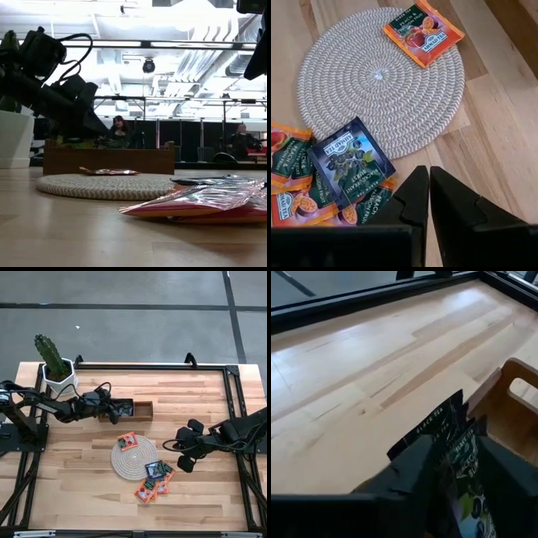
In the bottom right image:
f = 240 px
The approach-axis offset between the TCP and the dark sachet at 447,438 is 1.2 centimeters.
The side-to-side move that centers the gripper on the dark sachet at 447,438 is 0.5 centimeters left.
